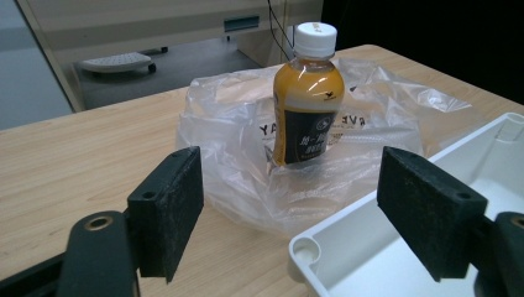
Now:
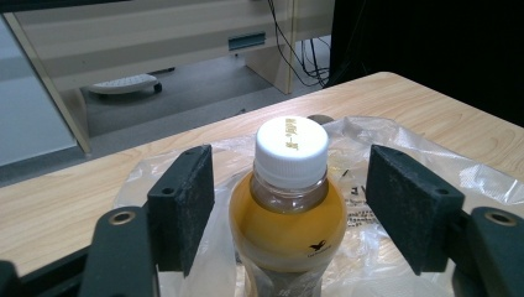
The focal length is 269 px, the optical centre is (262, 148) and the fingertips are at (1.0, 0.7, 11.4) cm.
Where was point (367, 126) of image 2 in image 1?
[355, 65]
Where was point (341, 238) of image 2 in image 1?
[341, 96]
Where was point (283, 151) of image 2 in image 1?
[313, 32]
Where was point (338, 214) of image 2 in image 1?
[340, 81]
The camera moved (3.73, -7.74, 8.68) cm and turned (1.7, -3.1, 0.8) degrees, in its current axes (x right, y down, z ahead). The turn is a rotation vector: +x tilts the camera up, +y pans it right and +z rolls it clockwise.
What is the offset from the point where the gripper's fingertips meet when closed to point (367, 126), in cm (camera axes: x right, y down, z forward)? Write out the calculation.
Match in image 1: (355, 65)
Lens distortion: small
Corrected for the turn = (355, 65) rotated by (-1.7, 3.1, -0.8) degrees = (370, 71)
Shift in y = 71 − 126 = -55 px
Pixels from centre = 71 − 148 = -77 px
Depth = (focal length × move down − pixels from centre × move ahead) / shift = (269 × (-7.74) − (-77) × 8.68) / (-55) = (-2082.06 − (-668.36)) / (-55) = -1413.7 / (-55) = 25.7 cm
Right of the camera = (x − centre x) × depth / focal length = (367 − 262) × 25.7 / 269 = 10.0 cm
Down from the camera = (y − centre y) × depth / focal length = (126 − 148) × 25.7 / 269 = -2.1 cm
From the fingertips = (right, down, depth) − fingertips = (10.0, -2.1, 25.7) − (1.0, 0.7, 11.4) = (9.0, -2.8, 14.3) cm
Between the fingers? no
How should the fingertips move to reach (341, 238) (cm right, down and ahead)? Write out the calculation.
Match in image 1: (341, 96)
Lens distortion: small
Corrected for the turn = (341, 96) rotated by (-1.7, 3.1, -0.8) degrees = (356, 102)
Shift in y = 102 − 238 = -136 px
Pixels from centre = 102 − 148 = -46 px
Depth = (focal length × move down − pixels from centre × move ahead) / shift = (269 × (-7.74) − (-46) × 8.68) / (-136) = (-2082.06 − (-399.28)) / (-136) = -1682.78 / (-136) = 12.4 cm
Right of the camera = (x − centre x) × depth / focal length = (341 − 262) × 12.4 / 269 = 3.6 cm
Down from the camera = (y − centre y) × depth / focal length = (238 − 148) × 12.4 / 269 = 4.1 cm
From the fingertips = (right, down, depth) − fingertips = (3.6, 4.1, 12.4) − (1.0, 0.7, 11.4) = (2.6, 3.4, 1.0) cm
Between the fingers? no
